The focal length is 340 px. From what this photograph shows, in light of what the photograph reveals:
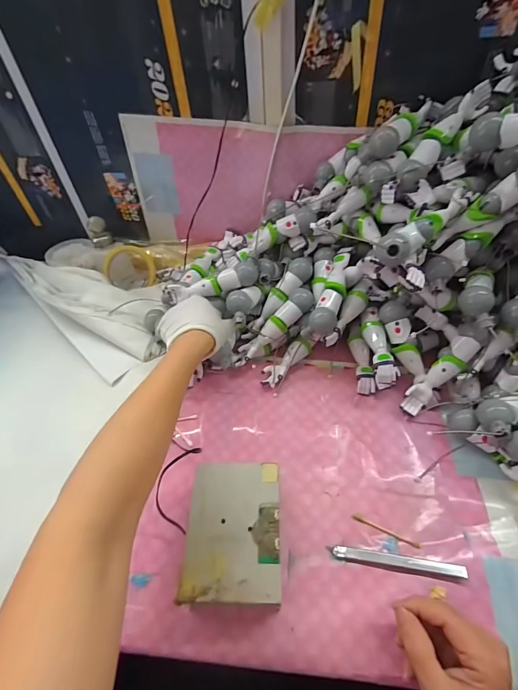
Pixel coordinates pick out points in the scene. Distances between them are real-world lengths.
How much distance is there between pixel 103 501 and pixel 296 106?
0.558m

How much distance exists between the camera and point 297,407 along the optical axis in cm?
47.3

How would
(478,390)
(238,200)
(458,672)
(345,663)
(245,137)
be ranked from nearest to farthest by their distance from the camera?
(458,672) < (345,663) < (478,390) < (245,137) < (238,200)

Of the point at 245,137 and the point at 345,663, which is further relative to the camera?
the point at 245,137

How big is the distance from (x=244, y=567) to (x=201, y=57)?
63.2 centimetres

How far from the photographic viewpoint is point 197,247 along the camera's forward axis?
2.261 ft

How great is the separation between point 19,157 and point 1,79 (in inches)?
4.58

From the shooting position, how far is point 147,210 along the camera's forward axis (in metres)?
0.661

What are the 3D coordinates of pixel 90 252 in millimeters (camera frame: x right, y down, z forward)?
(-333, -183, 664)

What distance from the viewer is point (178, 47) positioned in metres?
0.466

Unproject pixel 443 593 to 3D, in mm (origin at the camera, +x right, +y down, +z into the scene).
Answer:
(179, 242, 326)

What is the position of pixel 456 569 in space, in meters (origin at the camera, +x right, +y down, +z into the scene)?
(0.195, 0.223, 0.332)

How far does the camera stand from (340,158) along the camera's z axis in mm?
522

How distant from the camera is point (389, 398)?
0.473 meters

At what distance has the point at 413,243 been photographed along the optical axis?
15.07 inches

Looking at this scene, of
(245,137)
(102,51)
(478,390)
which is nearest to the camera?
(478,390)

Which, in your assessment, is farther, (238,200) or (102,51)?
(102,51)

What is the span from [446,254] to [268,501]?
370 millimetres

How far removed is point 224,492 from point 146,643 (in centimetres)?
14.7

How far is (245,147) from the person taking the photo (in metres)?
0.540

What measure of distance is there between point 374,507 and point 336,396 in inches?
5.92

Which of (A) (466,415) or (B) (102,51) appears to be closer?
(A) (466,415)

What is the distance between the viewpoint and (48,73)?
503mm
